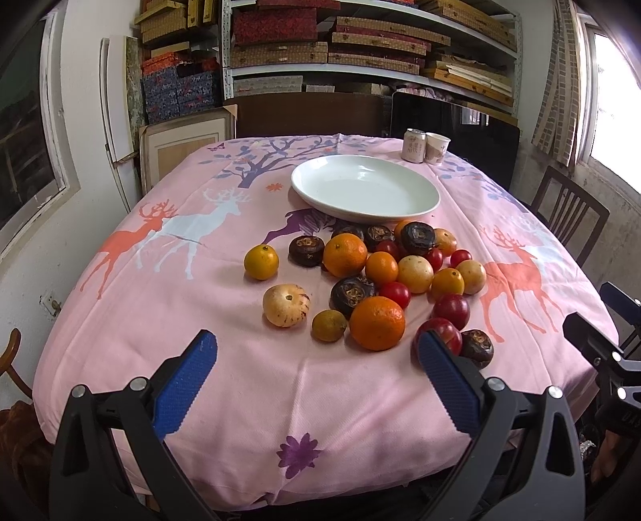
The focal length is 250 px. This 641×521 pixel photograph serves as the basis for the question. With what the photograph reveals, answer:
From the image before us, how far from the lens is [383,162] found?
1.580ft

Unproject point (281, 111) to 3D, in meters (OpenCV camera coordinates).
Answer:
(-0.195, -0.848, 1.173)

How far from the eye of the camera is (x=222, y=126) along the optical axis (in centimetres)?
114.1

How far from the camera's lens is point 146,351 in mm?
178

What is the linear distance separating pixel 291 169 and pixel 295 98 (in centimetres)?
94.2

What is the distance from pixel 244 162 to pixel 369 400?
0.573 meters

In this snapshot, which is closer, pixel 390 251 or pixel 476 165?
pixel 390 251

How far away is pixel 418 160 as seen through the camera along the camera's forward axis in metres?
0.600

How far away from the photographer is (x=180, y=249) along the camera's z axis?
291 millimetres

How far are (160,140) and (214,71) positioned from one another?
0.526 metres

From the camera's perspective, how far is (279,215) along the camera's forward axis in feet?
1.202

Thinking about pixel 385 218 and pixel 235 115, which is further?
pixel 235 115

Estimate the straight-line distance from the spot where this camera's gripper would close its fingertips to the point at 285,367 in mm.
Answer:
72

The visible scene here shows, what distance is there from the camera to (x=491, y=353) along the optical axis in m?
0.162

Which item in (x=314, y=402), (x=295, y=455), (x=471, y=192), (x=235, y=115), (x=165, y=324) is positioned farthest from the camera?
(x=235, y=115)

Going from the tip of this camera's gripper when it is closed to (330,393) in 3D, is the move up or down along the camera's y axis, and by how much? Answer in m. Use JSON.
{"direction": "down", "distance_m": 0.056}

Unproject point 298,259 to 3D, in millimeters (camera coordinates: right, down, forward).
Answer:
(-21, -5, 279)

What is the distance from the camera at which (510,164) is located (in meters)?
1.195

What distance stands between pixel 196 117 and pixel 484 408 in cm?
156.5

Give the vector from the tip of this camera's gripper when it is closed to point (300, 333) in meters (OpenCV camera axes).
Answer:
(-0.014, 0.027, 0.081)

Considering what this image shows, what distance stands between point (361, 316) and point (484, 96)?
70.22 inches

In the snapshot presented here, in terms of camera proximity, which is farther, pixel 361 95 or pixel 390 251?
pixel 361 95

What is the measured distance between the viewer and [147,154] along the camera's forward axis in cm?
114.2

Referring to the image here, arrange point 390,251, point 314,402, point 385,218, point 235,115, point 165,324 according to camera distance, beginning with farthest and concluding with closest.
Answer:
point 235,115 → point 385,218 → point 390,251 → point 165,324 → point 314,402

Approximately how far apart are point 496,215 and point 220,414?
0.533 metres

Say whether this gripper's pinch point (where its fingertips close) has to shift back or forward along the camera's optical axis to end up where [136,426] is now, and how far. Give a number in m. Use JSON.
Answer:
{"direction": "back", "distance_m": 0.088}

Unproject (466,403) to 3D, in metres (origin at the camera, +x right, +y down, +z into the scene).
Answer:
(0.050, 0.047, 0.062)
